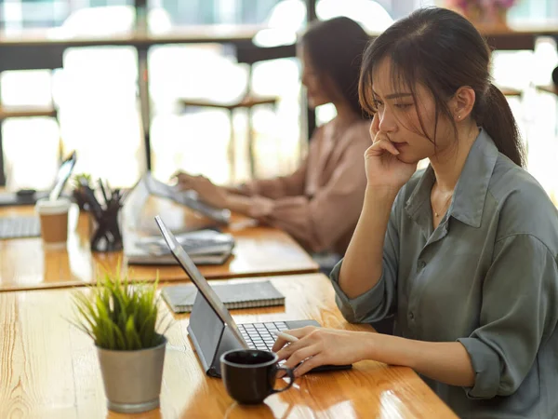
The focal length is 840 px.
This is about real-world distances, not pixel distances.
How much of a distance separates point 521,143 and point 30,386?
0.97 m

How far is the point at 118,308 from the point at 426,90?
65 cm

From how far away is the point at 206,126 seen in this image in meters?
6.89

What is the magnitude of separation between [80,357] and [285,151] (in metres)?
5.12

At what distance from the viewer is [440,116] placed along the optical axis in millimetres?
1441

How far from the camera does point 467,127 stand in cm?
151

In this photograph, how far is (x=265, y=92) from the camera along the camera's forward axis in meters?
7.24

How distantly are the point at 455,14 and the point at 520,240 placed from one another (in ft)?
1.40

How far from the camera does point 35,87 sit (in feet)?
25.2

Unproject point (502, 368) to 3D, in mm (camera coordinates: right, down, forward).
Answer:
(355, 252, 1338)

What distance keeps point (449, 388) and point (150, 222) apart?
1.14m

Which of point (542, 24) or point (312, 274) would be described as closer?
point (312, 274)

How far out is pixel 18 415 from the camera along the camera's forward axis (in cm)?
117

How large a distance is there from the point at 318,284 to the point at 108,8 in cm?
544

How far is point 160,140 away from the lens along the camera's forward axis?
6.60 metres

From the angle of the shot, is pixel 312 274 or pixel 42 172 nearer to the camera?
pixel 312 274

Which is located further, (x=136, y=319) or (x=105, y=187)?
(x=105, y=187)

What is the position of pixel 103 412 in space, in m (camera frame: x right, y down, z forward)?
(-0.24, 0.28, 1.16)

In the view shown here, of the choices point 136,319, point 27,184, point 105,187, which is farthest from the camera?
point 27,184

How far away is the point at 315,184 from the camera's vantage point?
113 inches

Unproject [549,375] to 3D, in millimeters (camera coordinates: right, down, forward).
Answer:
(455, 280, 1421)

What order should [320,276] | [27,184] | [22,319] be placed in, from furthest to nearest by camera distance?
[27,184] > [320,276] > [22,319]

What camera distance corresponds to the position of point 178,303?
1.65 m
